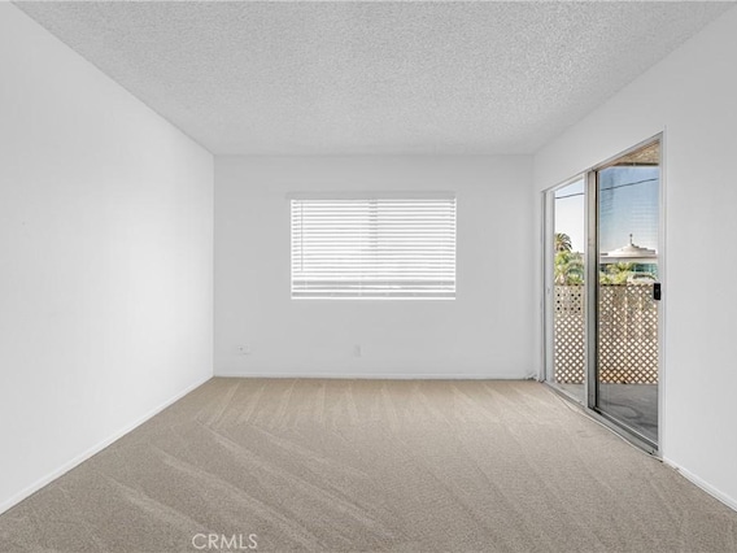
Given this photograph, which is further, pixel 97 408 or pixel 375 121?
pixel 375 121

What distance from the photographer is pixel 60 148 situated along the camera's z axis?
2.59m

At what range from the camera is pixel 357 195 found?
16.4 ft

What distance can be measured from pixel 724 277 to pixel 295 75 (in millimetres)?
2806

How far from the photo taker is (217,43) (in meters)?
2.57

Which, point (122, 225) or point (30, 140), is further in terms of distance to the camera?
point (122, 225)

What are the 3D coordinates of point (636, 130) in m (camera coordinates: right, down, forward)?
(1.84, -1.00, 2.99)

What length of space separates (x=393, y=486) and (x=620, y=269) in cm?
238

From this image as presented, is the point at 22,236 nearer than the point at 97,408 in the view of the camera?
Yes

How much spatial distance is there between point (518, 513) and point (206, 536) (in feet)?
4.84

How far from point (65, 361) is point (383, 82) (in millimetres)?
2708

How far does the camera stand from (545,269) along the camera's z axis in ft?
15.4

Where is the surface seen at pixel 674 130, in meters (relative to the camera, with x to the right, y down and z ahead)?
(1.85, -0.89, 2.64)

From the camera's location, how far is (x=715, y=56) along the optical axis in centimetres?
230

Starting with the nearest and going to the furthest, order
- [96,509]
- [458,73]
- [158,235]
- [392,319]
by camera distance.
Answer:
[96,509], [458,73], [158,235], [392,319]

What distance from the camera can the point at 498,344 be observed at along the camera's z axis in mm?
4916

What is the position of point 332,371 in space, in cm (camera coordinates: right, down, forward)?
(-40, 108, 495)

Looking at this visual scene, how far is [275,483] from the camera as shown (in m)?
2.45

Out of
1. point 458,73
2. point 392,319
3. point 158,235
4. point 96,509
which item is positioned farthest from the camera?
point 392,319

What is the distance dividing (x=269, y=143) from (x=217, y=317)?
2021 mm

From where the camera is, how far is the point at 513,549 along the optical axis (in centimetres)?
187

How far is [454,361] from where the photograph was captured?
16.1ft

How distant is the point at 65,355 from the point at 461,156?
4097 mm
